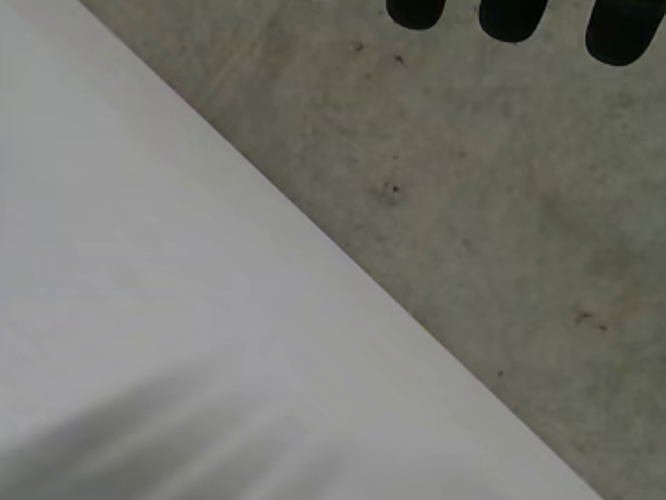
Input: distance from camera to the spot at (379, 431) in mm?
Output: 436 mm
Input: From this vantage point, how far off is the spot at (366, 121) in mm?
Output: 686 mm
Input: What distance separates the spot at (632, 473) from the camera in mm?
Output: 641 mm
